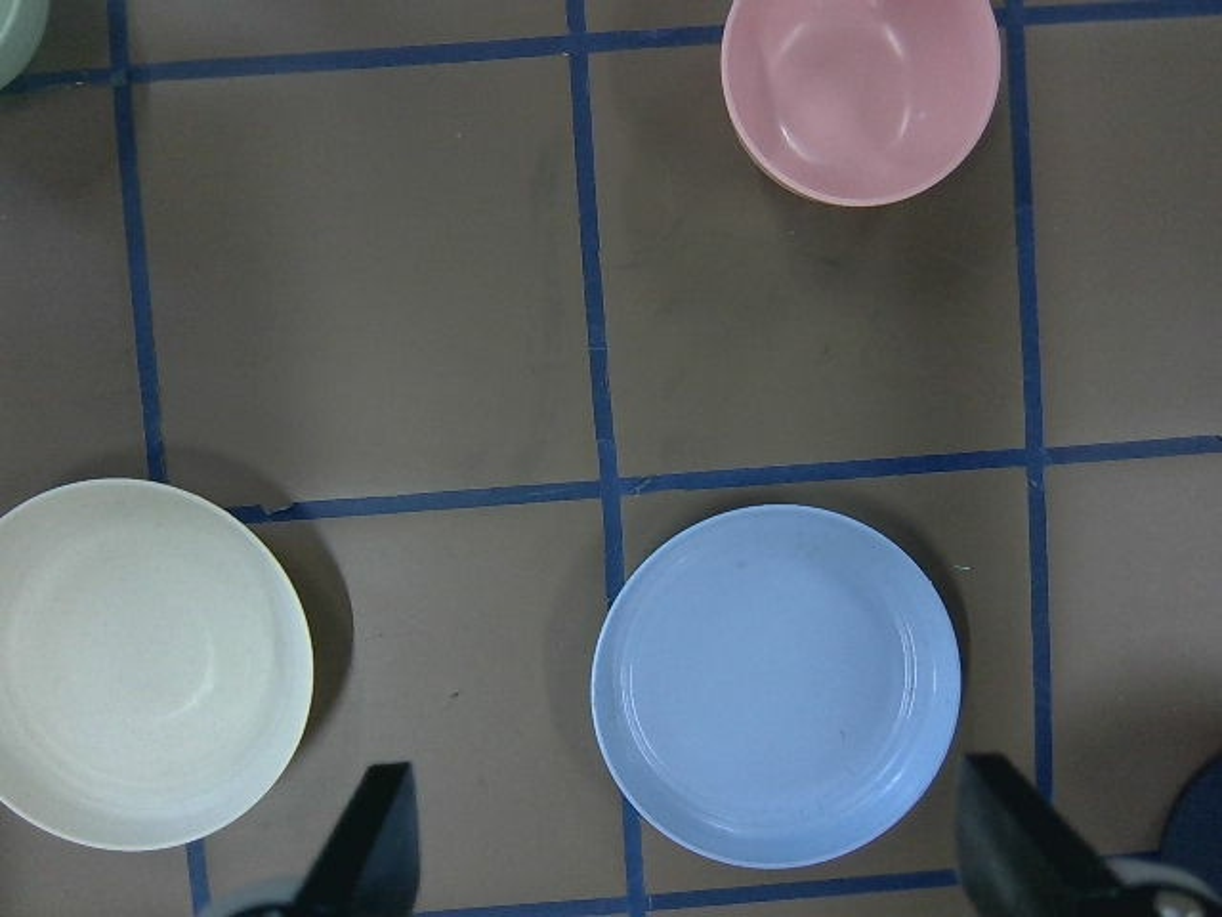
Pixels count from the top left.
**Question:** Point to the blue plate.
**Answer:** (778, 682)

